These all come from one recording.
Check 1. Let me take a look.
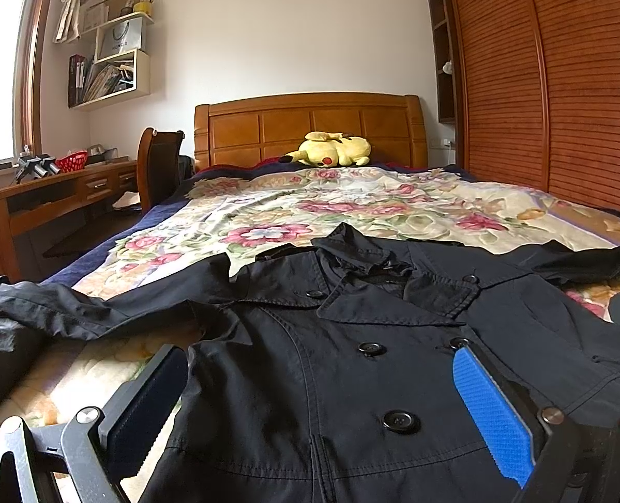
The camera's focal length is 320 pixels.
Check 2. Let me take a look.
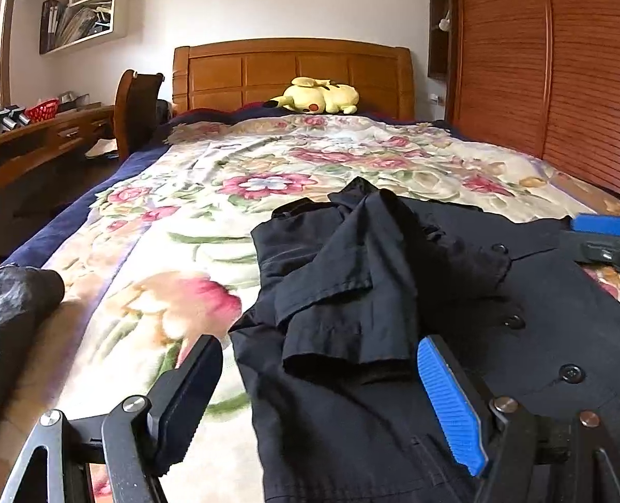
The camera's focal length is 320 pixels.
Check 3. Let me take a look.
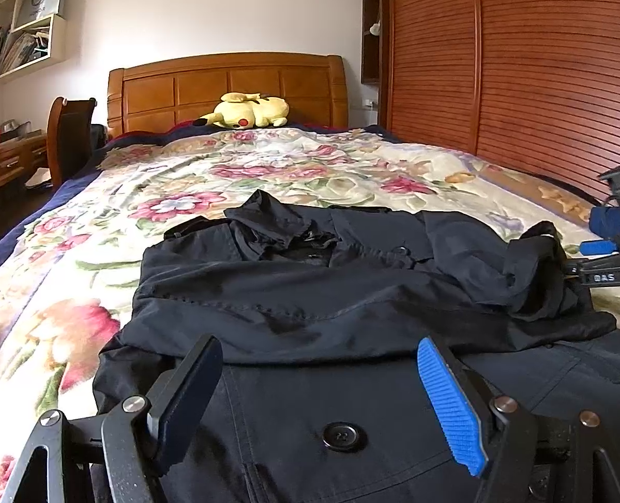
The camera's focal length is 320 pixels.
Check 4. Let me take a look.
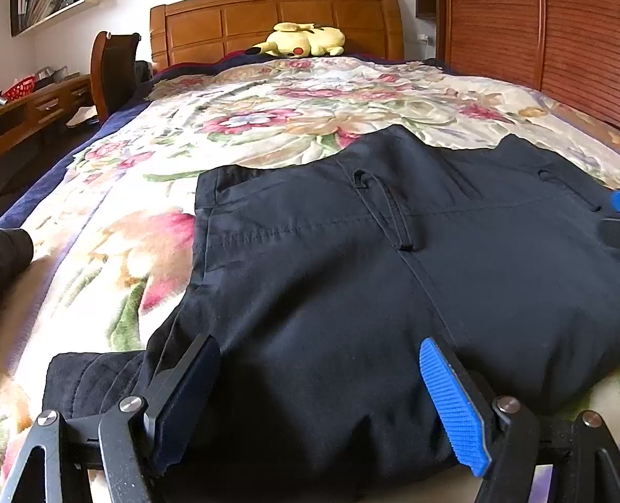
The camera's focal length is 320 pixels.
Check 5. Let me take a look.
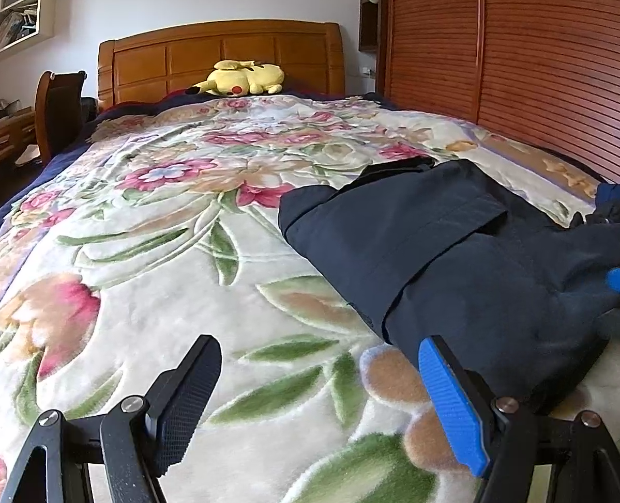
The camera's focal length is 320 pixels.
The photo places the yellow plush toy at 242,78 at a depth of fifty-three inches.
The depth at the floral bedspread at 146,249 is thirteen inches.
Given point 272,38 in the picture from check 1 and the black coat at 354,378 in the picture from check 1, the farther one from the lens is point 272,38 in the picture from check 1.
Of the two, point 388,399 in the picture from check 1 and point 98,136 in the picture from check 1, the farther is point 98,136 in the picture from check 1.
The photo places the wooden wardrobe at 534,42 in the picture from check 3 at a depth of twenty-six inches.
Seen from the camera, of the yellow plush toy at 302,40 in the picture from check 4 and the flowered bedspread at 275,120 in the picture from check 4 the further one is the yellow plush toy.
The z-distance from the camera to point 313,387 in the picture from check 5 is seven inches.
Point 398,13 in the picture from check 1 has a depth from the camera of sixty-four inches.
